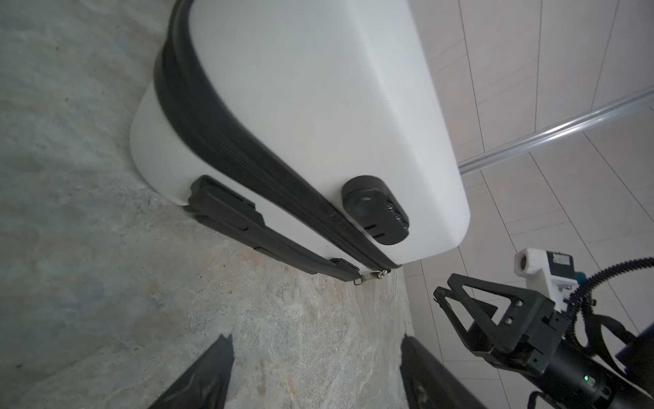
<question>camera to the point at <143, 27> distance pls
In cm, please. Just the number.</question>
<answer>23.8</answer>
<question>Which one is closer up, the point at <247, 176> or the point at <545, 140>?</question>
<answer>point at <247, 176></answer>
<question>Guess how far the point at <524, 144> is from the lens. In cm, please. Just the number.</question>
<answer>72.3</answer>
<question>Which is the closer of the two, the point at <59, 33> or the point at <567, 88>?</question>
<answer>point at <59, 33></answer>
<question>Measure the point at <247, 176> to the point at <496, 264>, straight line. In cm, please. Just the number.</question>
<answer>79.0</answer>
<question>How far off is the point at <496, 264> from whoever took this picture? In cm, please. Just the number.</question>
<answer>66.9</answer>
